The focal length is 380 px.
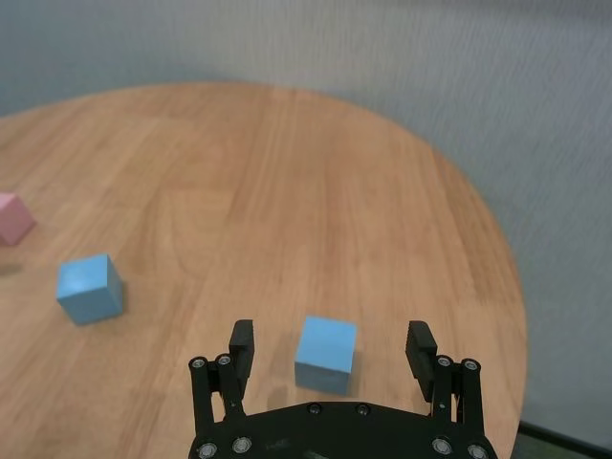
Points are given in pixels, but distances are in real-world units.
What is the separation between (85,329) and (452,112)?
0.45 m

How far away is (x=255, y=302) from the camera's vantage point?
26.4 centimetres

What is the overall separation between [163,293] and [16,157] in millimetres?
267

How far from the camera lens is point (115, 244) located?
0.995 ft

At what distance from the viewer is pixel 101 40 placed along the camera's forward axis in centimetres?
56.9

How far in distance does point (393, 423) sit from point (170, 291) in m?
0.20

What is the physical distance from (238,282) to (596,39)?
42.2cm

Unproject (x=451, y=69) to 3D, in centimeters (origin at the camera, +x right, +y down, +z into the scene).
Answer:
(17.0, -19.0, 43.7)

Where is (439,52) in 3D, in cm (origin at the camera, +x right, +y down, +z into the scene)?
(15.3, -20.6, 43.0)

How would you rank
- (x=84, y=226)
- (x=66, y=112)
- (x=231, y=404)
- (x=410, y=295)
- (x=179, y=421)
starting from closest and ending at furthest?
(x=231, y=404)
(x=179, y=421)
(x=410, y=295)
(x=84, y=226)
(x=66, y=112)

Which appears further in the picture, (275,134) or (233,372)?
(275,134)

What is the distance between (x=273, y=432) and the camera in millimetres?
106

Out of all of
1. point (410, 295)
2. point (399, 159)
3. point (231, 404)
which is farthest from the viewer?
point (399, 159)

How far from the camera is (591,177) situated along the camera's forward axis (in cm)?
46.5

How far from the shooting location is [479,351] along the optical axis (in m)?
0.24

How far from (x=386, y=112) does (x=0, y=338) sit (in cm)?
45.9

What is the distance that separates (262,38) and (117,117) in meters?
0.21

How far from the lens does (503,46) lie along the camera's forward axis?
1.329 ft

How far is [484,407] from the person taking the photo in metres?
0.21

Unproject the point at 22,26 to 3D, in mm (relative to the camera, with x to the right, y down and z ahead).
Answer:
(-454, -329, 600)

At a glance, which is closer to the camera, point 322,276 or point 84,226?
point 322,276

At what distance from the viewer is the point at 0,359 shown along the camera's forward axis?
0.23 metres

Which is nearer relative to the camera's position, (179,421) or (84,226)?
(179,421)
